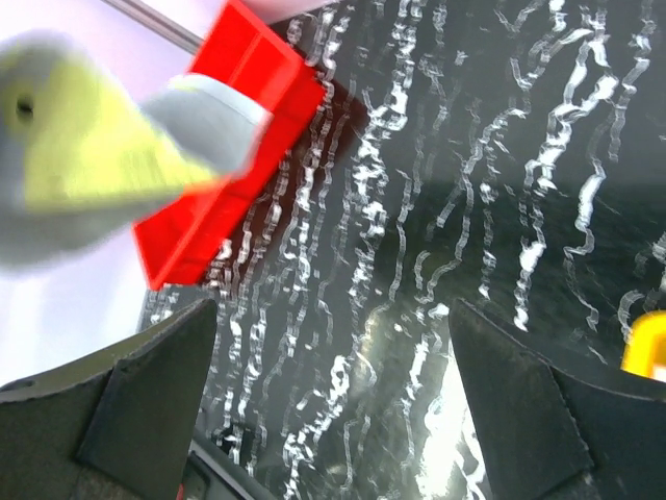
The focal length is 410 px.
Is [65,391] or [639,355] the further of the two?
[639,355]

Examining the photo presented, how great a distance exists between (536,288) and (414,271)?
126mm

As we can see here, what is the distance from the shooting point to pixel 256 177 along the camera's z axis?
62.2 centimetres

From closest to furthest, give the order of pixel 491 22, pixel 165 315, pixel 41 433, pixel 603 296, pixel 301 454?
pixel 41 433 < pixel 603 296 < pixel 491 22 < pixel 301 454 < pixel 165 315

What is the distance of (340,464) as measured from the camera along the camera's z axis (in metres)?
0.462

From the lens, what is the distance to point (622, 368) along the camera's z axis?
31.3 centimetres

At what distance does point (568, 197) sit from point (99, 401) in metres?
0.387

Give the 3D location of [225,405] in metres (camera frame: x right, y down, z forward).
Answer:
(-0.169, 0.229, 0.614)

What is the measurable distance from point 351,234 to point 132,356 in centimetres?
43.2

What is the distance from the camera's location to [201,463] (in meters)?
0.609

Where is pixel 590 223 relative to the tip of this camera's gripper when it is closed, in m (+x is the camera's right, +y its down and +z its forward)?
(0.218, -0.046, 0.196)

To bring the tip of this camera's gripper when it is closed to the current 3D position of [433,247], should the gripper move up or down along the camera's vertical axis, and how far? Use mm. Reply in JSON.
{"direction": "up", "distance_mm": 27}

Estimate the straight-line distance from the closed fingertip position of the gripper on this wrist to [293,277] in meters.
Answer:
0.423

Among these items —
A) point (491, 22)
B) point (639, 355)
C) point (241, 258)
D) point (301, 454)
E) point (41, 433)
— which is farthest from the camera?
point (241, 258)

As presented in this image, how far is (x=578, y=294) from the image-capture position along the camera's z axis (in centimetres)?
34.2

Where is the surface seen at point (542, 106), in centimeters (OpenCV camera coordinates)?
(19.8, -14.2, 38.9)

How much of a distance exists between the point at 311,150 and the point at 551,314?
1.263 ft

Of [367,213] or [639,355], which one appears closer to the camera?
[639,355]

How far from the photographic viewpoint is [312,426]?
0.499m

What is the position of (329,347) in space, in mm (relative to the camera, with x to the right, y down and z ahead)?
(-10, 115, 504)

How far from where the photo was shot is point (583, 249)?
34.5 centimetres

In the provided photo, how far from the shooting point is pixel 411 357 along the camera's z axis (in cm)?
43.0

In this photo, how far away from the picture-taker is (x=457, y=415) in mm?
388

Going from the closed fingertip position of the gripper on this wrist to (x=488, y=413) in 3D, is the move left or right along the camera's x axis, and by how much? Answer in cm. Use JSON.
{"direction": "right", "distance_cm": 4.4}

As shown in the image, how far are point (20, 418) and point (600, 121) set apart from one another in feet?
1.408

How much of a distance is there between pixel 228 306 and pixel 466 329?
568 millimetres

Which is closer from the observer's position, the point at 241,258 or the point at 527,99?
the point at 527,99
